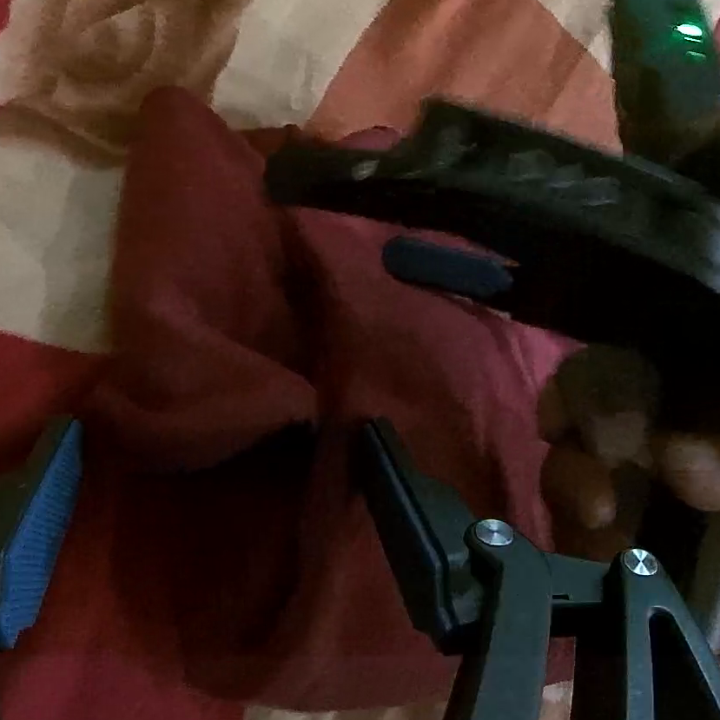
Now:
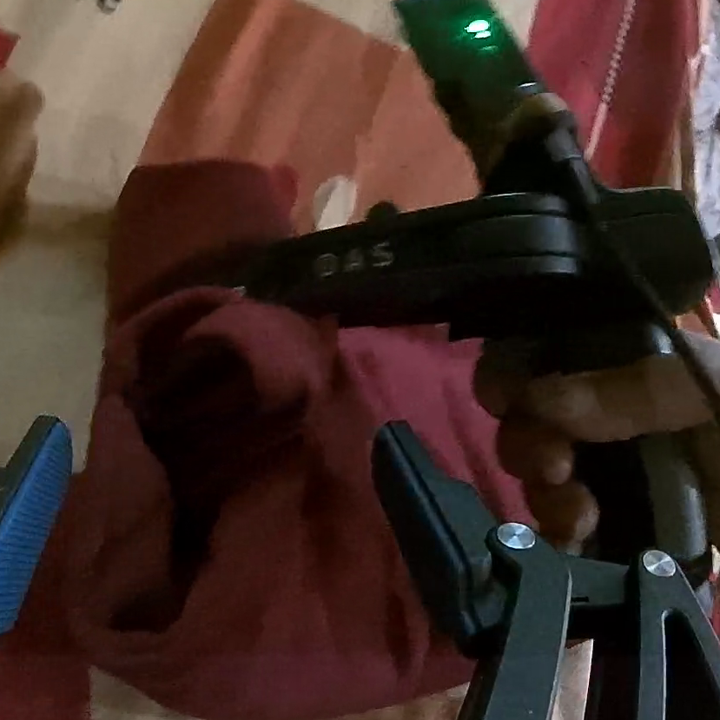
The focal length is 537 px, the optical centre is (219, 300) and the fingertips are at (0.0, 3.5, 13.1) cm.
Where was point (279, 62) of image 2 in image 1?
[479, 26]
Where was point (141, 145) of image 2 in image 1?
[338, 66]
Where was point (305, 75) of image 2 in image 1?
[500, 46]
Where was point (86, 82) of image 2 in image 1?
out of view
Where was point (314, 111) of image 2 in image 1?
[501, 82]
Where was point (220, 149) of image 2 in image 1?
[409, 93]
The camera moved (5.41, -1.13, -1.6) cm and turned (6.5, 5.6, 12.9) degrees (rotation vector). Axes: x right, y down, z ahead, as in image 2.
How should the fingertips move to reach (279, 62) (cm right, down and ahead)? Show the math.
In image 1: (479, 26)
Lens distortion: too large to triangulate
Depth ≈ 30.4 cm
Right of the camera ≈ 3.6 cm
Down from the camera ≈ -14.6 cm
From the fingertips = (right, down, depth) - fingertips = (3.6, -14.6, 30.4) - (0.0, 3.5, 13.1) = (3.6, -18.1, 17.3) cm
Between the fingers? no
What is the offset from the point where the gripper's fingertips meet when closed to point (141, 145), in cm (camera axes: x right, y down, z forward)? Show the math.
In image 1: (338, 66)
Lens distortion: too large to triangulate
Depth ≈ 29.0 cm
Right of the camera ≈ -4.4 cm
Down from the camera ≈ -8.7 cm
From the fingertips = (right, down, depth) - fingertips = (-4.4, -8.7, 29.0) - (0.0, 3.5, 13.1) = (-4.4, -12.2, 15.9) cm
Between the fingers? no
